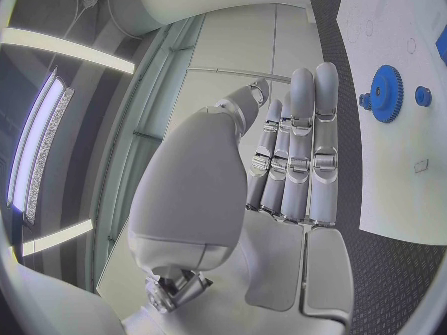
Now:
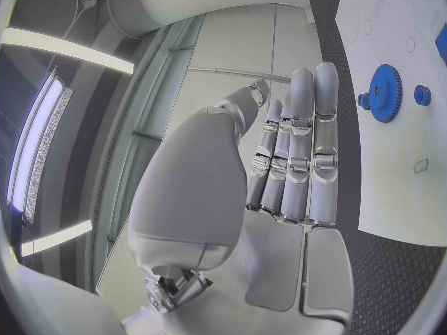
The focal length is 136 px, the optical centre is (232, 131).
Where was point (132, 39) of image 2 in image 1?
[133, 39]
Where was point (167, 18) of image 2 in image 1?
[168, 18]
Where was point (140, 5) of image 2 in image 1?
[141, 5]
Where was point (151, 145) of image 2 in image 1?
[152, 145]
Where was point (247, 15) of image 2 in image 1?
[248, 15]
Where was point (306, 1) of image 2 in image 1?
[307, 1]
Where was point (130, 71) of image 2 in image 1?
[131, 71]
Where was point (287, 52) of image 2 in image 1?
[288, 52]
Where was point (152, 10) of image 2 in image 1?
[153, 10]
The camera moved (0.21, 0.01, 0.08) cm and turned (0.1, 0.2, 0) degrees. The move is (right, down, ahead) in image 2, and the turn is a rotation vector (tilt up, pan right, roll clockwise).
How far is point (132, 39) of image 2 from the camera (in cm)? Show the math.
In image 1: (133, 39)
Lens distortion: too large to triangulate
Depth by eye ≈ 151.8 cm
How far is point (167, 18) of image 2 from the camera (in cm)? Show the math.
In image 1: (168, 18)
Lens distortion: too large to triangulate
Depth by eye ≈ 138.7 cm
